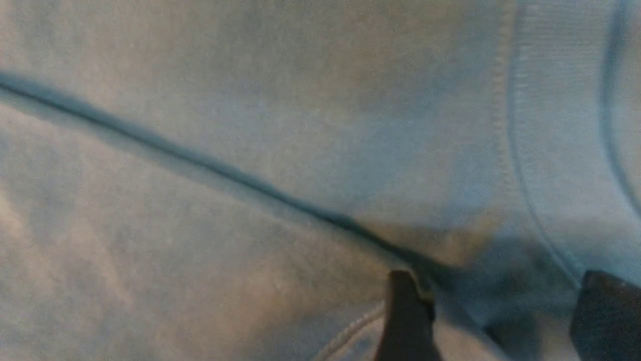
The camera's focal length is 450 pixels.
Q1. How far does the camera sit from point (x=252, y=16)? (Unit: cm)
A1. 11.4

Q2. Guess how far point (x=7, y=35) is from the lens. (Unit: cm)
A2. 12.4

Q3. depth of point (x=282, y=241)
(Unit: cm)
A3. 13.9

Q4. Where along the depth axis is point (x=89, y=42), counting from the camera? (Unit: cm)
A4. 12.5

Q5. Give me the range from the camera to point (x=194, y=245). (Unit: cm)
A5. 14.6

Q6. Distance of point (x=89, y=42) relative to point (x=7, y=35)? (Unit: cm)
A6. 2.3

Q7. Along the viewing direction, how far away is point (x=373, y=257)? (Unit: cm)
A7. 13.5

